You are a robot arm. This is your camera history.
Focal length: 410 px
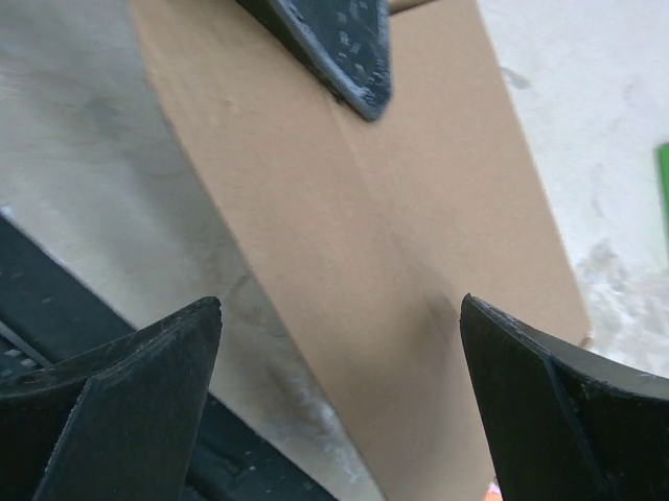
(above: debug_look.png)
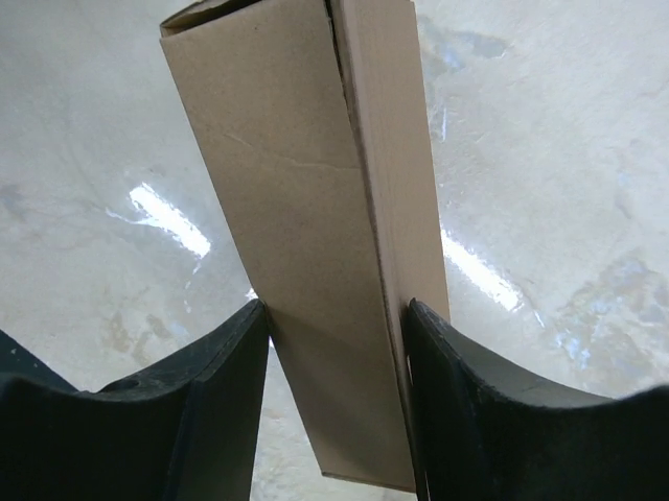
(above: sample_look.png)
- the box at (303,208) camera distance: 4 inches.
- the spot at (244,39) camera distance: 4 inches.
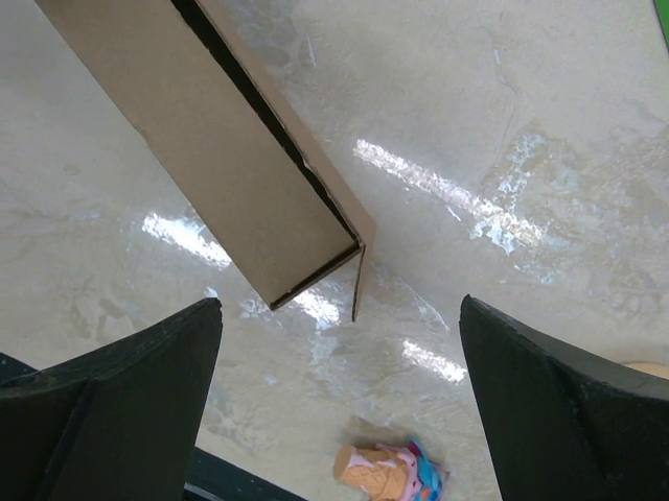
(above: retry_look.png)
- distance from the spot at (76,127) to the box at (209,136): 6 inches.
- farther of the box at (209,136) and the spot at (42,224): The spot at (42,224).
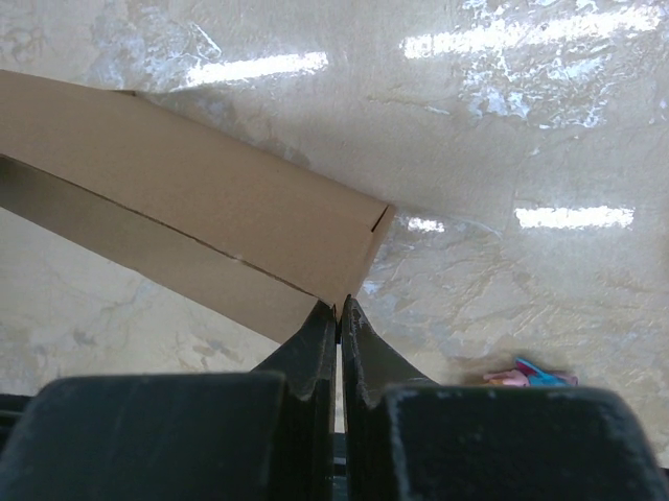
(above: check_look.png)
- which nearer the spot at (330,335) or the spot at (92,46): The spot at (330,335).
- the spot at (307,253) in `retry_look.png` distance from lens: 7 inches.
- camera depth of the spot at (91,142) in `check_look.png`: 6 inches.
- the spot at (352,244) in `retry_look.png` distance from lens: 7 inches.
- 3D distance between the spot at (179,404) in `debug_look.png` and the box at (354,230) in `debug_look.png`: 3 inches.
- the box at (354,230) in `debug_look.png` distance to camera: 5 inches.
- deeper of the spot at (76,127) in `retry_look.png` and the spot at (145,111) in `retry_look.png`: The spot at (76,127) in `retry_look.png`.
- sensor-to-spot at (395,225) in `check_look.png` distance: 10 inches.
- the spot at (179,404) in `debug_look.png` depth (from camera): 4 inches.
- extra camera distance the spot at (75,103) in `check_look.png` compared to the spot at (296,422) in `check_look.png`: 5 inches.
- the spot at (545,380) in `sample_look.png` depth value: 3 inches.
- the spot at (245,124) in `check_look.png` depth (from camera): 10 inches.
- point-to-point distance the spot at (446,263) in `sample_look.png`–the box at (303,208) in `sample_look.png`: 6 inches.
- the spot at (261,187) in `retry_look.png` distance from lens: 7 inches.
